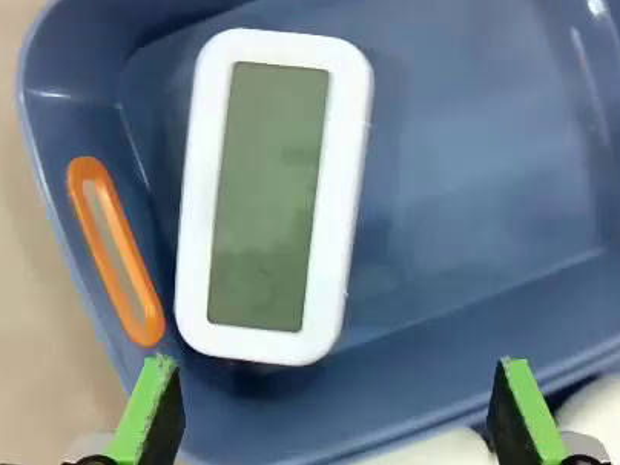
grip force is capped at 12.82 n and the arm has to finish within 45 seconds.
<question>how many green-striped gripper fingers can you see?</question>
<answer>there are two green-striped gripper fingers.</answer>
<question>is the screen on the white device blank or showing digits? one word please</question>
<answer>blank</answer>
<question>Compare the depth of the clock @ <272, 197> and the basket @ <562, 52>; which is closer to the camera?</question>
<answer>clock</answer>
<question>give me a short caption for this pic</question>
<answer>digital device lying in a plastic bin</answer>
<question>how far away is the basket @ <562, 52> from the clock @ <272, 197>
In inches, please. Roughly is fine. Just the number.</question>
<answer>7</answer>
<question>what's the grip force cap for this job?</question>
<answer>12.82 n</answer>
